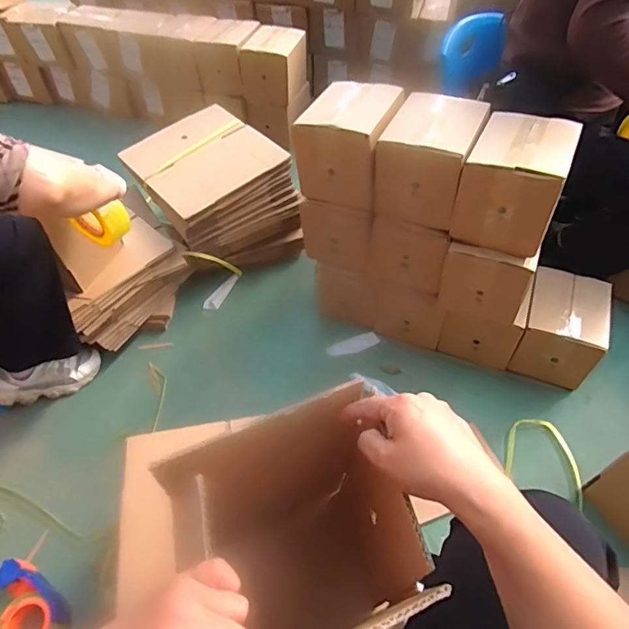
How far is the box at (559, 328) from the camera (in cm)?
104.8
